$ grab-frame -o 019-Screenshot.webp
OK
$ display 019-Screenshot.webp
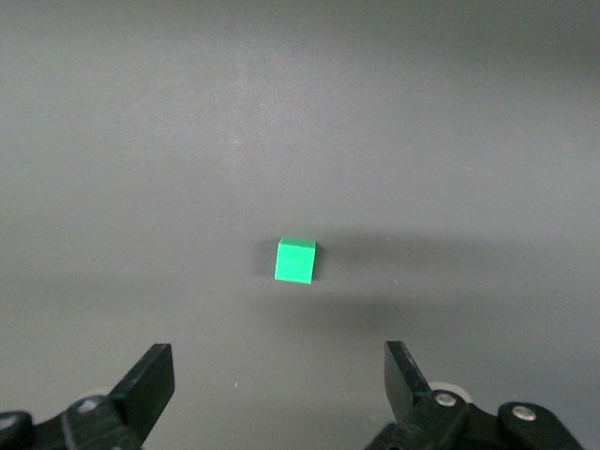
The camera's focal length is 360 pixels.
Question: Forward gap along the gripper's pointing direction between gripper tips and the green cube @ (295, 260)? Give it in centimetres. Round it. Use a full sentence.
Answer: Along where the gripper points, the separation between its tips and the green cube @ (295, 260) is 18cm.

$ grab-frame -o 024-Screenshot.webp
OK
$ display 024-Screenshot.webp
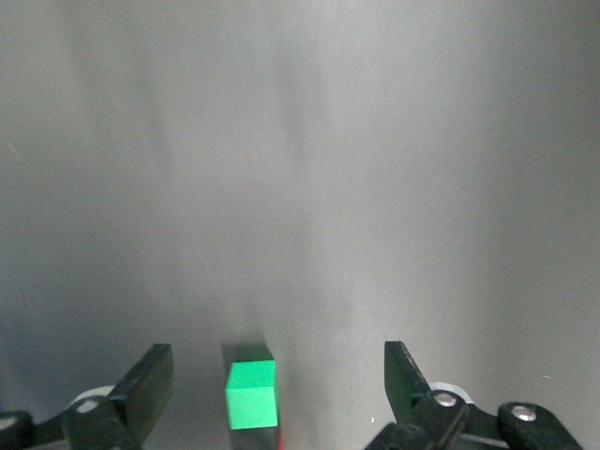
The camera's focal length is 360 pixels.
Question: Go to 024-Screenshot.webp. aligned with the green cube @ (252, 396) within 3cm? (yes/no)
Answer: No.

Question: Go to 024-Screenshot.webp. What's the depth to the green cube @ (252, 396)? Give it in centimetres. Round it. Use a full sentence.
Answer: The green cube @ (252, 396) lies at roughly 26cm from the camera.

